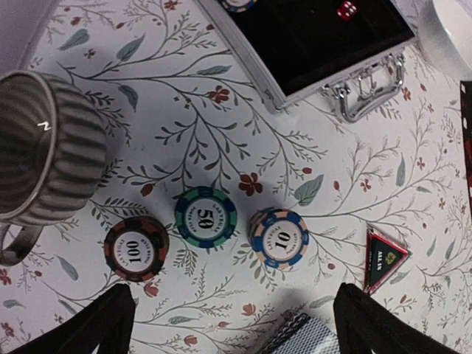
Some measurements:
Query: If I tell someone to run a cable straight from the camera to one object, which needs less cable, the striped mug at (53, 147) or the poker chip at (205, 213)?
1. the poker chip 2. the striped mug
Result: 2
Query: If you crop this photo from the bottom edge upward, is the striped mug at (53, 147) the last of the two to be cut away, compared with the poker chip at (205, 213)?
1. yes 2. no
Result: 1
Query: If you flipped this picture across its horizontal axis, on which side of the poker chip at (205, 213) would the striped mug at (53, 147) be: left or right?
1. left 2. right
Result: 1
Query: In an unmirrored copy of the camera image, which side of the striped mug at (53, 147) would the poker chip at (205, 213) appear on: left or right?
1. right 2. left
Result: 1
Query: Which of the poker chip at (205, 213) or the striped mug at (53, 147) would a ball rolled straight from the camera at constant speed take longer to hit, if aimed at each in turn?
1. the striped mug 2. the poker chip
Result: 2
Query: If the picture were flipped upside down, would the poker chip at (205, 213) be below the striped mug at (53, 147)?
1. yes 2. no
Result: 2
